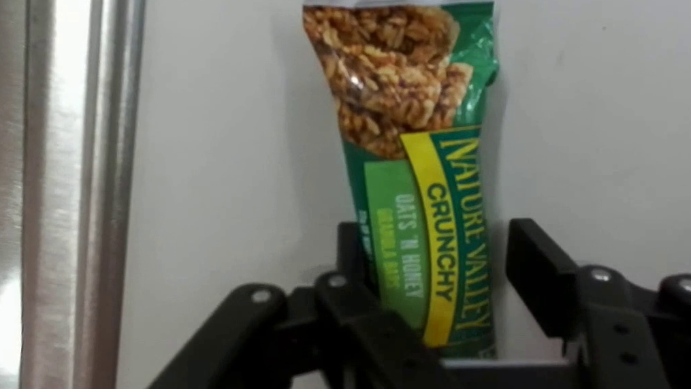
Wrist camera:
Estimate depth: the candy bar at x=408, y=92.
around 14 cm
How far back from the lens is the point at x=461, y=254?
around 15 cm
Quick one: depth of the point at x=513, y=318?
around 18 cm
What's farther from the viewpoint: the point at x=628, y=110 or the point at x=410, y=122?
the point at x=628, y=110
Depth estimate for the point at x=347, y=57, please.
around 14 cm
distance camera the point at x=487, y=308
around 15 cm
